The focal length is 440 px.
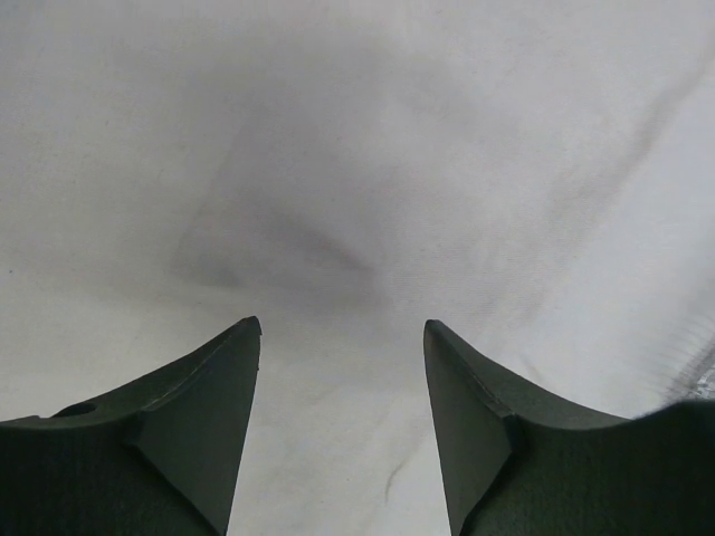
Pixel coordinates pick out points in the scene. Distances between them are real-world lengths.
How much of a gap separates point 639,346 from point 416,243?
134 mm

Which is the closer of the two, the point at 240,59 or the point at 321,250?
the point at 240,59

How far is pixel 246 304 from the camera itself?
0.166 meters

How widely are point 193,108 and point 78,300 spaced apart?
8.0 centimetres

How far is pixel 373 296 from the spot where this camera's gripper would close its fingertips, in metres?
0.030

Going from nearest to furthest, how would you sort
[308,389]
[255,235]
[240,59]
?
[240,59] → [255,235] → [308,389]

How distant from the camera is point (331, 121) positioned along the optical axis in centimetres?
14.6

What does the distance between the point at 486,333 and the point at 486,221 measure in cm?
5.2

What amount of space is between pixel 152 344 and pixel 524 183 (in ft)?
0.509

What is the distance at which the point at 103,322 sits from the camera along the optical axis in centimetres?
15.9

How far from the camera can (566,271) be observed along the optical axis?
7.40 inches

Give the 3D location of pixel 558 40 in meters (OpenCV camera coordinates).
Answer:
(0.068, -0.080, 0.149)

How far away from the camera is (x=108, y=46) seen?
12.6 centimetres

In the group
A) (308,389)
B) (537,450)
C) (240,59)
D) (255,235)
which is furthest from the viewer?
(308,389)

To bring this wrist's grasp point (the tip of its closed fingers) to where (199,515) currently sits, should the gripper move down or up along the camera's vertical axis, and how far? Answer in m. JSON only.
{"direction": "down", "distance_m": 0.033}

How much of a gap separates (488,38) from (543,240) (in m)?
0.080

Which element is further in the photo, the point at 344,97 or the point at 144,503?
the point at 344,97

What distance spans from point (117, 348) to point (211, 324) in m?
0.036

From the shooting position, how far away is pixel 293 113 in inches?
5.61

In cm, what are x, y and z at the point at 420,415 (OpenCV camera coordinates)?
(2.8, 6.7, 20.5)

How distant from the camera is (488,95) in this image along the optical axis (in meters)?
0.152

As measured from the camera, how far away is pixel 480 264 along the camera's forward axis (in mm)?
178

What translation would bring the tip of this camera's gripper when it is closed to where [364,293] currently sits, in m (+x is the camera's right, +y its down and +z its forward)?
(0.008, -0.011, 0.025)

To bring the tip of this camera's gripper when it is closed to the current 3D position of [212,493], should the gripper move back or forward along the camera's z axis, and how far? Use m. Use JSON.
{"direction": "back", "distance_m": 0.047}

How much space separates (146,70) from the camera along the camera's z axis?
0.427ft

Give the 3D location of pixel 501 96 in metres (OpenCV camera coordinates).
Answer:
(0.049, -0.062, 0.153)

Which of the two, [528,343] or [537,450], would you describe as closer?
[537,450]
